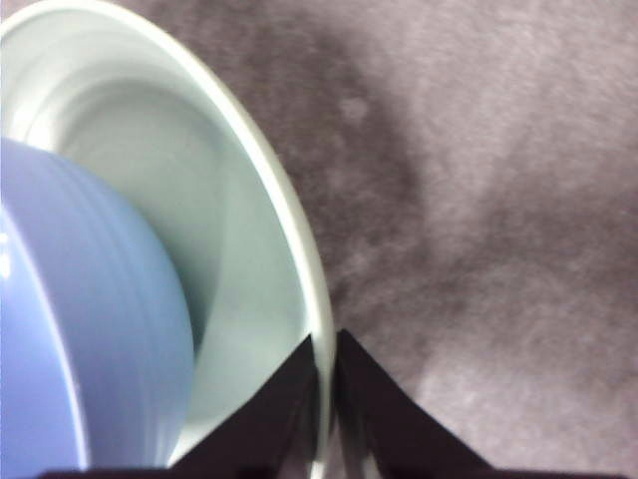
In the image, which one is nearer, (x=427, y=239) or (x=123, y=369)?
(x=123, y=369)

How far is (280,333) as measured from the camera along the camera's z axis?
12.6 centimetres

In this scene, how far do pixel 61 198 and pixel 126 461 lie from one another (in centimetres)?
5.7

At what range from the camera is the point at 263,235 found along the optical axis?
124mm

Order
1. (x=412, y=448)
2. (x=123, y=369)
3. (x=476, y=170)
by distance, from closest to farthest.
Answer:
(x=412, y=448), (x=123, y=369), (x=476, y=170)

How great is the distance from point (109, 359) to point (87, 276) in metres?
0.018

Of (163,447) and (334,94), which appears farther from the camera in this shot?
(334,94)

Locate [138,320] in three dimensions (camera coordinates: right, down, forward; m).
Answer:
(-0.042, 0.018, 0.101)

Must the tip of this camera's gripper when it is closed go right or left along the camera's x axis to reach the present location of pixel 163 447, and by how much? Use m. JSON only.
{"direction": "left", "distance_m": 0.040}

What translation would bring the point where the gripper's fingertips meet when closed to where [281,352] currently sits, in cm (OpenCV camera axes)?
(-1.4, 0.2, 0.3)

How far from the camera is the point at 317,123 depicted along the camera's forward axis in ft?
0.440

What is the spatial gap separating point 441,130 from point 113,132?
0.100 metres

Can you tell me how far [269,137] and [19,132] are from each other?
0.085 meters

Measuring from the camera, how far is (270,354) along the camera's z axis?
0.129m

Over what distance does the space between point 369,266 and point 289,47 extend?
0.070m

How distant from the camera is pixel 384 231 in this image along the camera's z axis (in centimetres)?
12.9

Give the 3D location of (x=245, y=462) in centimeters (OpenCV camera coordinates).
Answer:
(-1.2, 3.3, 6.7)

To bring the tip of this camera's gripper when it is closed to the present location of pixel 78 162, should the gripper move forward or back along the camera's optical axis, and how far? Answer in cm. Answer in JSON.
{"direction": "forward", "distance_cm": 2.7}

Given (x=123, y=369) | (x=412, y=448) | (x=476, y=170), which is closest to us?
(x=412, y=448)

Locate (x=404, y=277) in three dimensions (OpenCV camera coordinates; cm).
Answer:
(2.2, 1.1, 12.8)

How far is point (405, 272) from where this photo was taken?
0.419ft

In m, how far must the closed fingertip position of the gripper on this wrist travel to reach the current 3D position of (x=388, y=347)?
0.020

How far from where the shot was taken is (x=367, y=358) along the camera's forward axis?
4.04 inches

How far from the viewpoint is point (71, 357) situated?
0.274 ft

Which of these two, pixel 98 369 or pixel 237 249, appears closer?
pixel 98 369

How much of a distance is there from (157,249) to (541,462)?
115mm

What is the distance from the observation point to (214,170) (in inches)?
5.05
